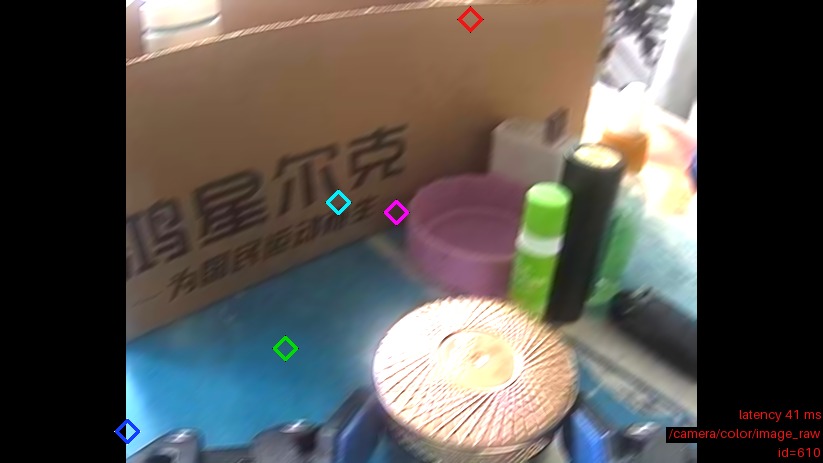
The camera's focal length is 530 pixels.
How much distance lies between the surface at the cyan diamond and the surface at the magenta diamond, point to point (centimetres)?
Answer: ~3.8 cm
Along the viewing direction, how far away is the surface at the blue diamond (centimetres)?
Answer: ~17.2 cm
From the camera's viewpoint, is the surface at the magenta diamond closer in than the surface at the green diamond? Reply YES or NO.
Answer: NO
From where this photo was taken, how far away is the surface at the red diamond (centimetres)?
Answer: ~23.3 cm
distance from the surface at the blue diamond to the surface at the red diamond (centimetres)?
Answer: ~23.1 cm
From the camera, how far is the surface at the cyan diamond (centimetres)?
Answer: ~24.6 cm
